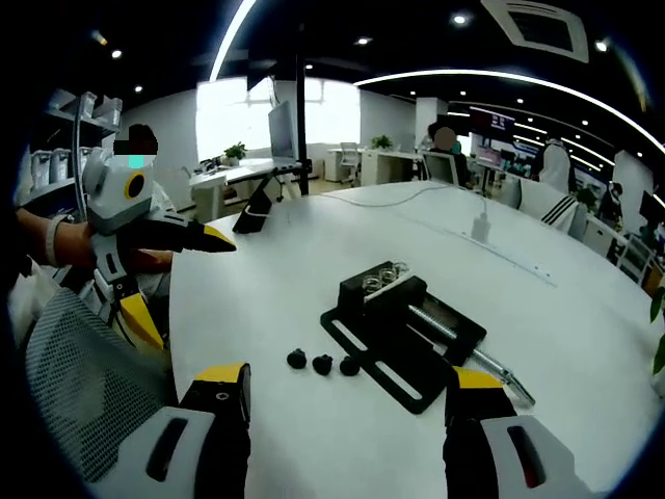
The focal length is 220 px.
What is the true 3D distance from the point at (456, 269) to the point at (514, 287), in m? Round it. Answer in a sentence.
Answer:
Measured in 3D, the distance from the point at (456, 269) to the point at (514, 287) is 0.12 m.
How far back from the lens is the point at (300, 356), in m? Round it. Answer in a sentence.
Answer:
The depth of the point at (300, 356) is 0.19 m.
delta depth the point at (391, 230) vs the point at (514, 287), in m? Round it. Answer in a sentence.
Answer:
The depth offset of the point at (391, 230) relative to the point at (514, 287) is 0.18 m.
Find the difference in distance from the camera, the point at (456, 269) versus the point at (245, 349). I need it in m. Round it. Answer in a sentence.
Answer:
The depth gap between the point at (245, 349) and the farther point at (456, 269) is 0.14 m.
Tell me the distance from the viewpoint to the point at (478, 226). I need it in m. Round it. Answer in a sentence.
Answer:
The scene depth at the point at (478, 226) is 0.42 m.
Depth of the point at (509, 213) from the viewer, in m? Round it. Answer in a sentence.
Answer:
The range from the camera to the point at (509, 213) is 0.69 m.
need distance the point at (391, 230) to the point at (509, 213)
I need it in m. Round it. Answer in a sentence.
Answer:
The distance separating the point at (391, 230) and the point at (509, 213) is roughly 0.61 m.
